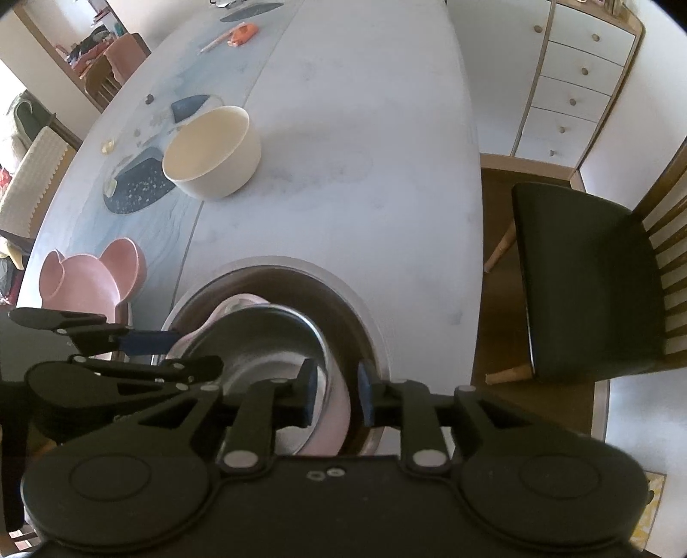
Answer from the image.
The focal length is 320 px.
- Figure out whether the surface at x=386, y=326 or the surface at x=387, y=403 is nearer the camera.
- The surface at x=387, y=403.
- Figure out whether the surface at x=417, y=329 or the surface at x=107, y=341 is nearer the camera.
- The surface at x=107, y=341.
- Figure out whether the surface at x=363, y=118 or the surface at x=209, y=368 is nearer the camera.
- The surface at x=209, y=368.
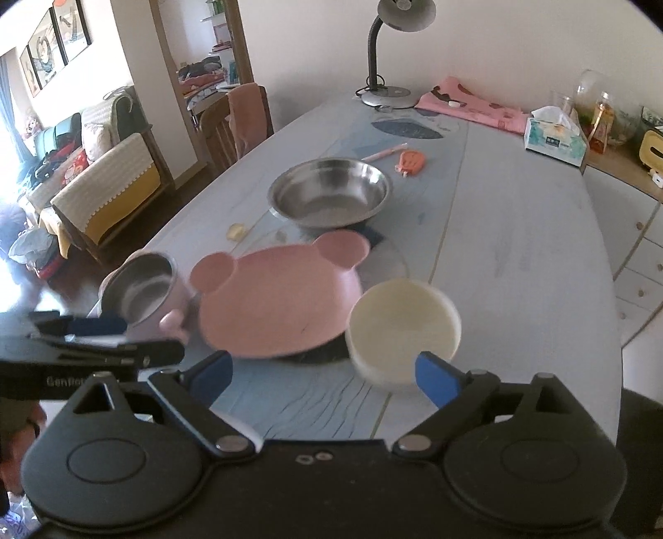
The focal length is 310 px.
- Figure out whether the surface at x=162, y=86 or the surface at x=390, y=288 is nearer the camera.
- The surface at x=390, y=288.
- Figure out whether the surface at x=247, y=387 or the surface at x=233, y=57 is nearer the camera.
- The surface at x=247, y=387.
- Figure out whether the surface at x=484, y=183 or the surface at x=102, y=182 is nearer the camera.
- The surface at x=484, y=183.
